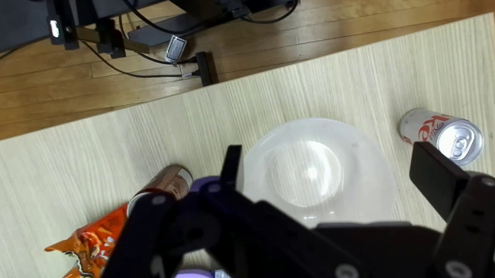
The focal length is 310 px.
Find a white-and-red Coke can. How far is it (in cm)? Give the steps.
Position in the image: (424, 128)
Edges: (402, 116), (481, 150)
Size in pixels = sqrt((481 - 402)**2 + (150 - 116)**2) = 86 px
True size ~ 11.0 cm
Depth = focal length * true size / size in pixels = 310 * 11.0 / 86 = 39.7 cm
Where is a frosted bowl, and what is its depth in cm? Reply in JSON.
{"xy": [309, 175], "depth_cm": 47.2}
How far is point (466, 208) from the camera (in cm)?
9.1
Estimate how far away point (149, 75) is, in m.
1.19
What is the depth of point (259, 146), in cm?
37.6
